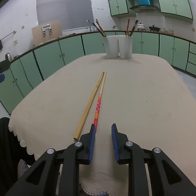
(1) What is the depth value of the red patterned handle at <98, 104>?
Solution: The estimated depth of the red patterned handle at <98, 104> from the camera is 18.4 cm.
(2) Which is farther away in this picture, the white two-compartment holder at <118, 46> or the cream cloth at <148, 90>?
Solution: In terms of distance to the camera, between the white two-compartment holder at <118, 46> and the cream cloth at <148, 90> the larger belongs to the white two-compartment holder.
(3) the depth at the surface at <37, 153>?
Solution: Relative to the camera, the surface at <37, 153> sits at a depth of 11.4 cm.
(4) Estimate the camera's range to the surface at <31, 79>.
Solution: From the lens, the surface at <31, 79> is about 115.6 cm away.
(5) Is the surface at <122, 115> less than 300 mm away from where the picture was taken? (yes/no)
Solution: yes
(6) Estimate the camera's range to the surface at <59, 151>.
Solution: In camera coordinates, the surface at <59, 151> has a depth of 7.0 cm.
